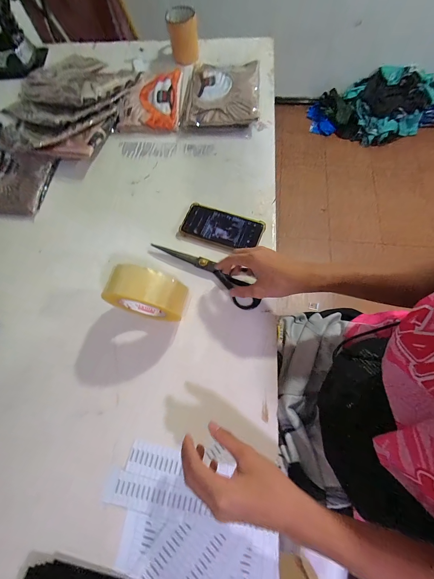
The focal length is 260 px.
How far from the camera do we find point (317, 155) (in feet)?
5.24

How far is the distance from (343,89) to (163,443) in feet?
6.75

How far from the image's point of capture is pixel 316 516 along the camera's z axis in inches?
10.26

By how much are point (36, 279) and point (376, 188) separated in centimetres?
188.2

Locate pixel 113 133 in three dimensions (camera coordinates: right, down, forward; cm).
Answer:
(-26.2, -39.4, 65.1)

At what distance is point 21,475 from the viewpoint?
0.45 meters

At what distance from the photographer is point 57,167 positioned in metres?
0.59

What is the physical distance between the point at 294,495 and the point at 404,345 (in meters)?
0.20

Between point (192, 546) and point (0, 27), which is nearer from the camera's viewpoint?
point (192, 546)

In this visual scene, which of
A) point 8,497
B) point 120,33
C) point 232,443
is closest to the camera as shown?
point 232,443

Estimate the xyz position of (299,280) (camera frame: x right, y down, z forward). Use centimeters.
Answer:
(12.0, -1.3, 37.5)

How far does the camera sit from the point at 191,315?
0.47 meters

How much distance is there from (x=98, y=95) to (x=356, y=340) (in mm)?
758

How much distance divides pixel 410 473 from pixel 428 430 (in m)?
0.05

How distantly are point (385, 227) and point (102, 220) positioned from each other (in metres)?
1.71

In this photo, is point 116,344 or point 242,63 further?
point 242,63

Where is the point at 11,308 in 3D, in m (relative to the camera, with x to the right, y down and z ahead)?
(-0.400, 0.037, 0.502)

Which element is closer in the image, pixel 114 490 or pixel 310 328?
pixel 114 490

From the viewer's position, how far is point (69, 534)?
16.23 inches

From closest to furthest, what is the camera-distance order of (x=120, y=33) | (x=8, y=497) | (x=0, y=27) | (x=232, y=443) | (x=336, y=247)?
(x=232, y=443) → (x=8, y=497) → (x=0, y=27) → (x=336, y=247) → (x=120, y=33)

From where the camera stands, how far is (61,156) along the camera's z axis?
58.4 cm

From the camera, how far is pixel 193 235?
20.86 inches

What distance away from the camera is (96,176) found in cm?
58.9
